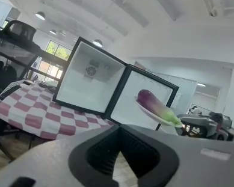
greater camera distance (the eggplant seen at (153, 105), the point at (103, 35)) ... the point at (103, 35)
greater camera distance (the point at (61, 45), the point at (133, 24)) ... the point at (61, 45)
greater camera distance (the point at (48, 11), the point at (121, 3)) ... the point at (48, 11)
